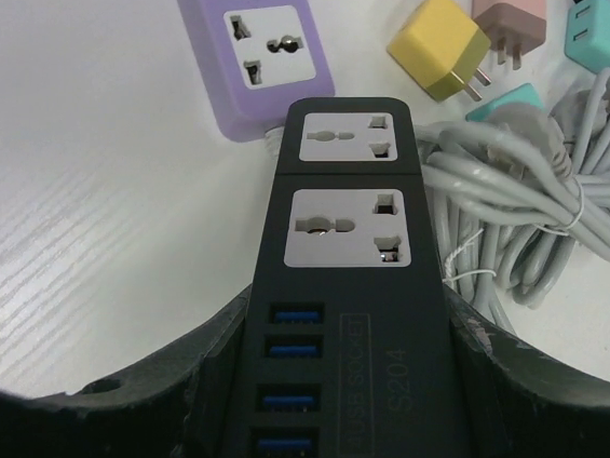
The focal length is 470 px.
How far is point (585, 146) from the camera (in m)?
0.294
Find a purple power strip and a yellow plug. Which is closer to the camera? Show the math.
Purple power strip: pixel (252, 104), depth ≈ 19.7 cm
Yellow plug: pixel (438, 45), depth ≈ 25.3 cm
Depths: 19.7 < 25.3
Closer: purple power strip
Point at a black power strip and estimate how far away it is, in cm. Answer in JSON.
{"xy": [347, 415], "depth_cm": 9.9}
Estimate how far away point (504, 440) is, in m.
0.074
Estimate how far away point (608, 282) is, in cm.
33.6
